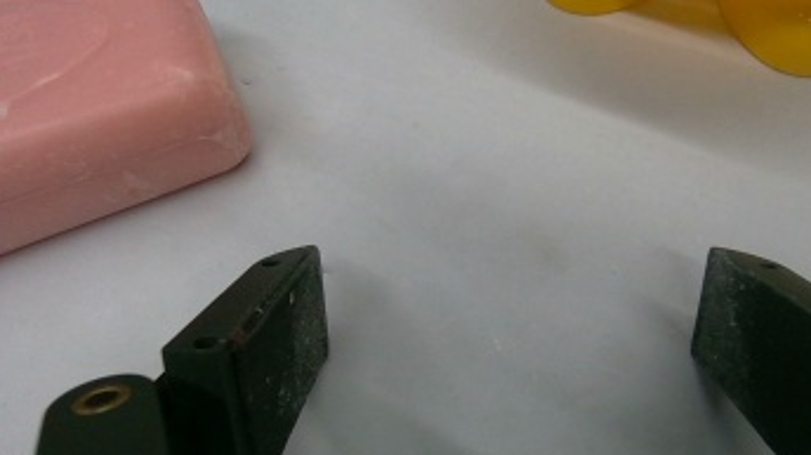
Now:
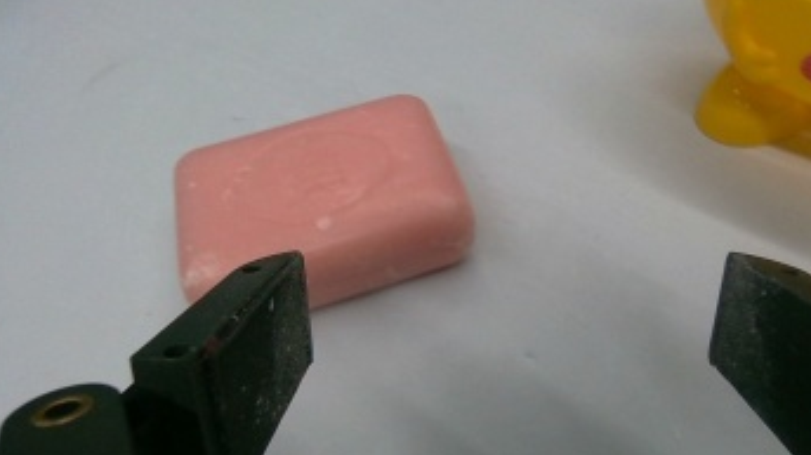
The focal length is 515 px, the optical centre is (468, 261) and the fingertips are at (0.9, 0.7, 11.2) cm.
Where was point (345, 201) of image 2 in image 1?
[35, 82]
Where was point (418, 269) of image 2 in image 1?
[179, 175]
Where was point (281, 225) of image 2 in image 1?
out of view
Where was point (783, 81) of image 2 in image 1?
out of view
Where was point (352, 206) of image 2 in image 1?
[45, 88]
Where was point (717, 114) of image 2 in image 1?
out of view
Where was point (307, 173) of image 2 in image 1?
out of view
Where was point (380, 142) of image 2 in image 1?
[97, 9]
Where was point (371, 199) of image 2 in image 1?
[74, 78]
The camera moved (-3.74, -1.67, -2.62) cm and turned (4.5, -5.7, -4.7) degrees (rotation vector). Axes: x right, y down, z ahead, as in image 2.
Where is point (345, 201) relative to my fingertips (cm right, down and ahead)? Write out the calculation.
Same point in image 1: (35, 82)
Lens distortion: small
Without the rotation = (35, 82) rotated by (-4.5, 5.7, 4.7) degrees = (138, 108)
Parallax in x = 138 - 345 = -207 px
Pixels from centre = 138 - 468 = -330 px
Depth = (focal length * move right - pixels from centre * move ahead) / parallax = (515 * (-3.74) - (-330) * (-2.62)) / (-207) = (-1926.1 - 864.6) / (-207) = -2790.7 / (-207) = 13.5 cm
Right of the camera = (x - centre x) * depth / focal length = (345 - 468) * 13.5 / 515 = -3.2 cm
Down from the camera = (y - centre y) * depth / focal length = (201 - 261) * 13.5 / 515 = -1.6 cm
From the fingertips = (right, down, depth) - fingertips = (-3.2, -1.6, 13.5) - (0.9, 0.7, 11.2) = (-4.1, -2.3, 2.3) cm
Would the fingertips close on that exact spot? no
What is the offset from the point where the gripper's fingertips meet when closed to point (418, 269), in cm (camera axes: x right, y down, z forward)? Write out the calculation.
Same point in image 1: (179, 175)
Lens distortion: small
Without the rotation = (179, 175) rotated by (-4.5, 5.7, 4.7) degrees = (252, 199)
Parallax in x = 252 - 418 = -166 px
Pixels from centre = 252 - 468 = -216 px
Depth = (focal length * move right - pixels from centre * move ahead) / parallax = (515 * (-3.74) - (-216) * (-2.62)) / (-166) = (-1926.1 - 565.92) / (-166) = -2492.02 / (-166) = 15.0 cm
Right of the camera = (x - centre x) * depth / focal length = (418 - 468) * 15.0 / 515 = -1.5 cm
Down from the camera = (y - centre y) * depth / focal length = (269 - 261) * 15.0 / 515 = 0.2 cm
From the fingertips = (right, down, depth) - fingertips = (-1.5, 0.2, 15.0) - (0.9, 0.7, 11.2) = (-2.4, -0.5, 3.8) cm
Would the fingertips close on that exact spot? no
